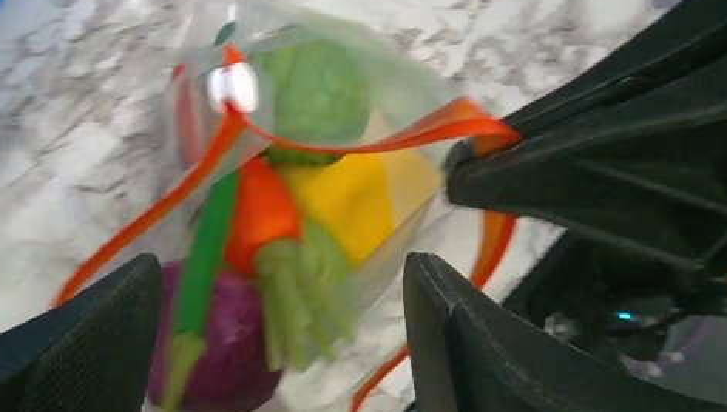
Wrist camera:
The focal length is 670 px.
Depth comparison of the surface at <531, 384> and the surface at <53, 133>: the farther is the surface at <53, 133>.
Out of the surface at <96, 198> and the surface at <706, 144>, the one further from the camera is the surface at <96, 198>.
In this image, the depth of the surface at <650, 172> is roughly 0.191 m.
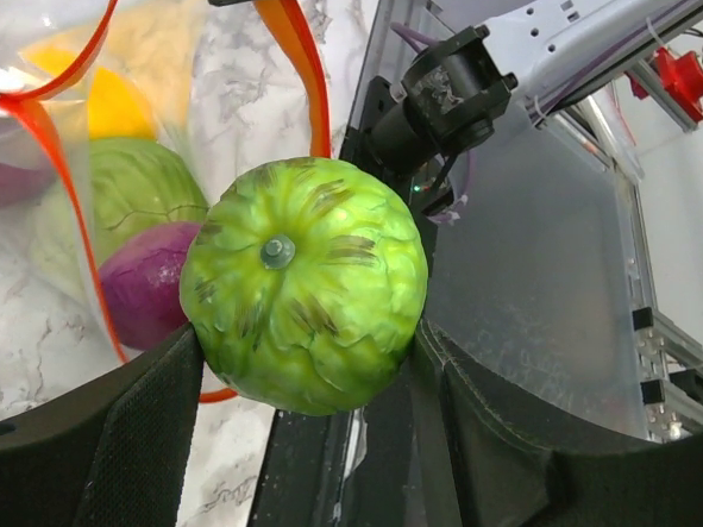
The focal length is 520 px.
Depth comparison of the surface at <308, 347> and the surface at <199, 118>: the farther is the surface at <199, 118>.
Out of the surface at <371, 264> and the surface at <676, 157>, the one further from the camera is the surface at <676, 157>.
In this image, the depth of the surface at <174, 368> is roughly 0.116 m.
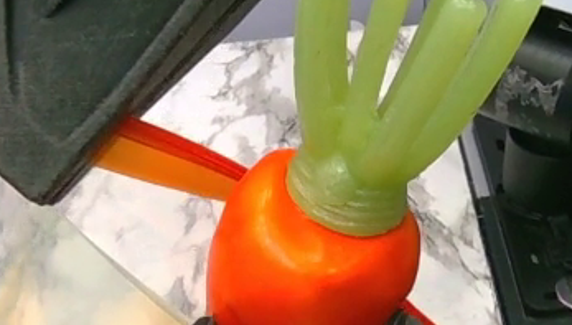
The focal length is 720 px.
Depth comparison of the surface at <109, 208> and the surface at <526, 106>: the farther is the surface at <109, 208>.
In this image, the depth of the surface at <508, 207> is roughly 0.481 m.
